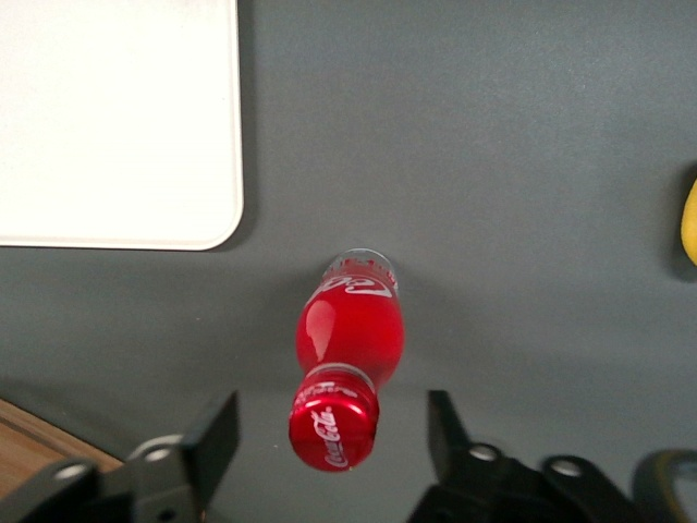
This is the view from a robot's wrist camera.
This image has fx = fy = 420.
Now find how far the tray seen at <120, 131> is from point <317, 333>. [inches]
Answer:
8.6
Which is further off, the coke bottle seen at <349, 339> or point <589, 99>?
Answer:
point <589, 99>
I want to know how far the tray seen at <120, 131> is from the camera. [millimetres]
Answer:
284
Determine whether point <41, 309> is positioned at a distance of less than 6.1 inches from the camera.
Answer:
no
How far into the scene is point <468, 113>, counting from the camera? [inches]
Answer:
10.9
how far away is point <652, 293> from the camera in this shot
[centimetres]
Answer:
29.6
